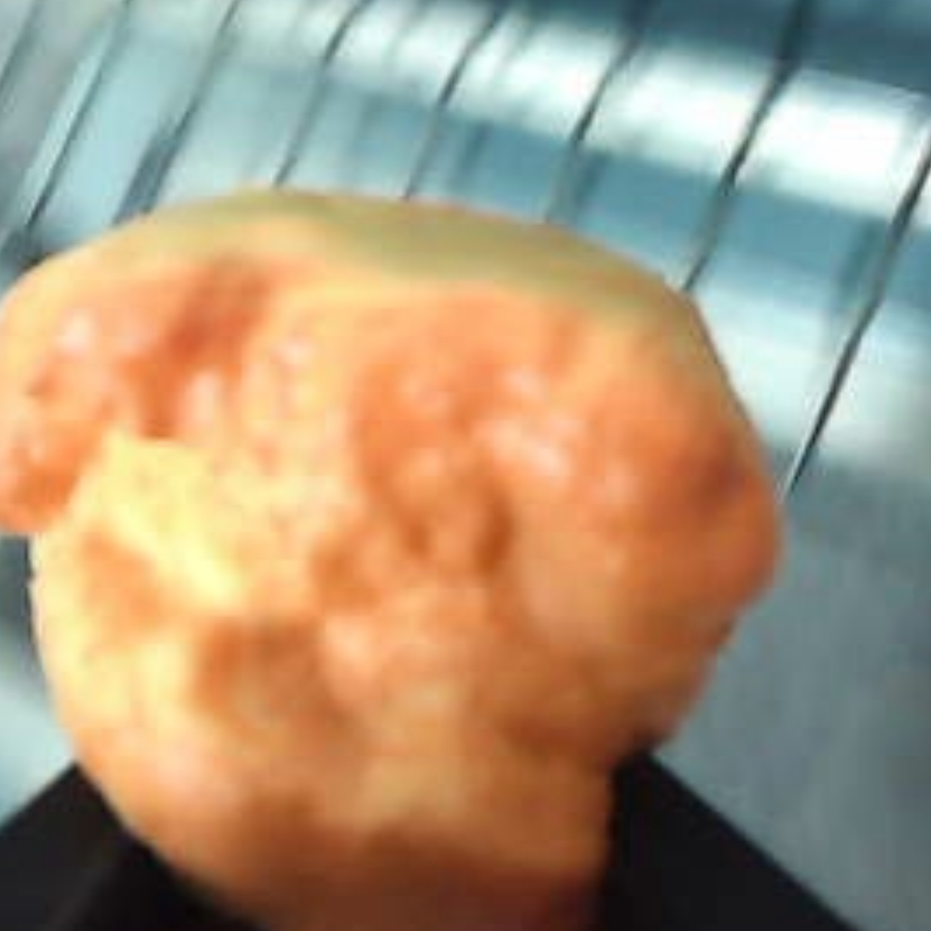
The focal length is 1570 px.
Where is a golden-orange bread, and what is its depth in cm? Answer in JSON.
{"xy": [390, 495], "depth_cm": 8.6}
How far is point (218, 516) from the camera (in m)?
0.087
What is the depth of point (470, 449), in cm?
8.7
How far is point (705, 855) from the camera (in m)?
0.091
